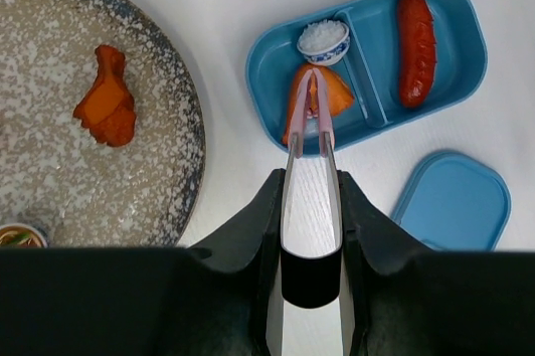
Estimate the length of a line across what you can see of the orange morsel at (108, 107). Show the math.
Actual size ≈ 6.0 cm
Edges: (97, 140), (124, 65)
Size in pixels = √((124 - 97)² + (140 - 65)²) = 80 px
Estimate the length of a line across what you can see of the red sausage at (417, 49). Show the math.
Actual size ≈ 2.7 cm
Edges: (402, 50), (435, 49)
Size in pixels = √((435 - 402)² + (50 - 49)²) = 33 px
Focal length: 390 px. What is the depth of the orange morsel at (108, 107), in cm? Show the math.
Distance from the camera = focal length · actual size / size in pixels = 390 · 6.0 / 80 = 29.2 cm
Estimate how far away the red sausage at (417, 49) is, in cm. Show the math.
Distance from the camera = focal length · actual size / size in pixels = 390 · 2.7 / 33 = 31.9 cm
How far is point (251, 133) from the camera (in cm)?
32.4
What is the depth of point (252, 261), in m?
0.065
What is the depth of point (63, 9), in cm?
28.9
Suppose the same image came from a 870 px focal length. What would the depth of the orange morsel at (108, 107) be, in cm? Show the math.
Distance from the camera = focal length · actual size / size in pixels = 870 · 6.0 / 80 = 65.2 cm
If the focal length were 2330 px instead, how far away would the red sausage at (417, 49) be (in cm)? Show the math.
Distance from the camera = focal length · actual size / size in pixels = 2330 · 2.7 / 33 = 190.6 cm
